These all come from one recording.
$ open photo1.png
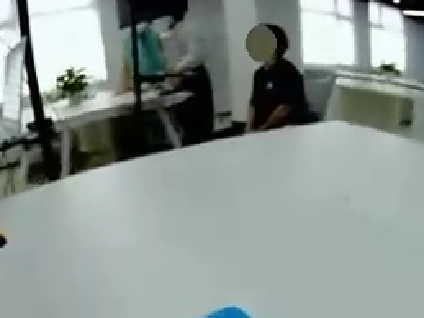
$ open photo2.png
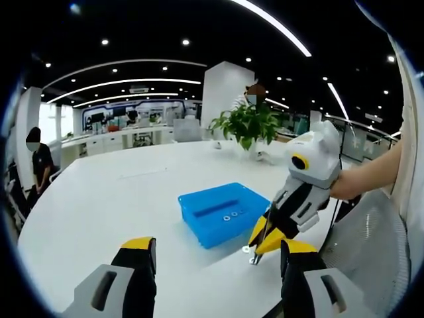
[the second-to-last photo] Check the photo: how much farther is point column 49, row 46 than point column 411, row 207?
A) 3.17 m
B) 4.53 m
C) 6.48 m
A) 3.17 m
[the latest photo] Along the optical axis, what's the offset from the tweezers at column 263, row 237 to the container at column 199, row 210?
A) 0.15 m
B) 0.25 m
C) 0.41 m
A) 0.15 m
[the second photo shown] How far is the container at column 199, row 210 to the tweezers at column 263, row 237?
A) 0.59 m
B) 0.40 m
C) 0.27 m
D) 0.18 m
D) 0.18 m
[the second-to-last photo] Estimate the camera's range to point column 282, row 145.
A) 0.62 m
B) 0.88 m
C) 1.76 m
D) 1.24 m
B) 0.88 m
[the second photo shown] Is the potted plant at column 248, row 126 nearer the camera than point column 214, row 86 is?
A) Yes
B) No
A) Yes
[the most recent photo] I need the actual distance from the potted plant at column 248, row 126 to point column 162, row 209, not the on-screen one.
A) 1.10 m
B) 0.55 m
B) 0.55 m
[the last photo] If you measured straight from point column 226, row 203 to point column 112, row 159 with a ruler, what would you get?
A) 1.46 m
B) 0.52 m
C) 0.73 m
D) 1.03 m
C) 0.73 m
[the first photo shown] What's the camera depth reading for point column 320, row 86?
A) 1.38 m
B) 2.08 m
B) 2.08 m
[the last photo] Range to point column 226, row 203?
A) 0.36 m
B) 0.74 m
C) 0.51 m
A) 0.36 m
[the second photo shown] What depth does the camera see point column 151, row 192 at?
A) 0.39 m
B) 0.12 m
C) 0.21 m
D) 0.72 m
A) 0.39 m
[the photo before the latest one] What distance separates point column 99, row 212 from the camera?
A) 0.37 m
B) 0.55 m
B) 0.55 m
